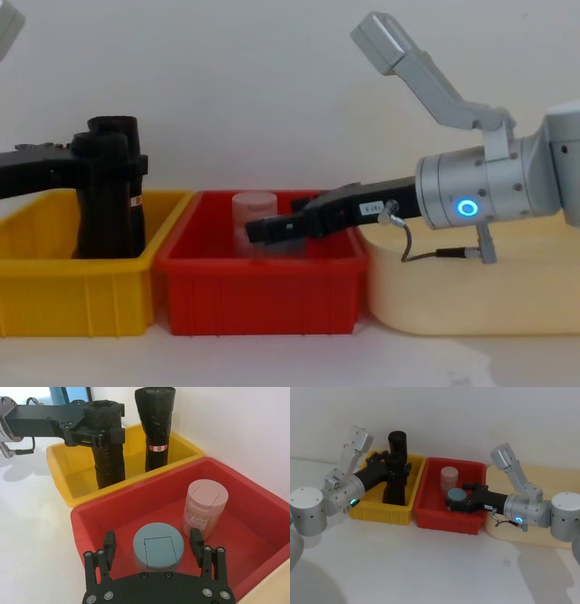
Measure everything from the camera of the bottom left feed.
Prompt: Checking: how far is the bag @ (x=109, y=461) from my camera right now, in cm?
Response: Approximately 26.4 centimetres.

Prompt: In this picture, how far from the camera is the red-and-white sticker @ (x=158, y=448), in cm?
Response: Close to 31.4 centimetres.

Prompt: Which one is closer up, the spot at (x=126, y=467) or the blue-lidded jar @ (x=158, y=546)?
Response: The blue-lidded jar @ (x=158, y=546), it seems.

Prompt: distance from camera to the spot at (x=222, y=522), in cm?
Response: Maybe 28.2 centimetres.

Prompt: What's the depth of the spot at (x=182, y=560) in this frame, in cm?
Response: The depth is 24.0 centimetres.

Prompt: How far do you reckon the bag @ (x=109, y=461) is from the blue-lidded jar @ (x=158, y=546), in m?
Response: That's roughly 0.154 metres.

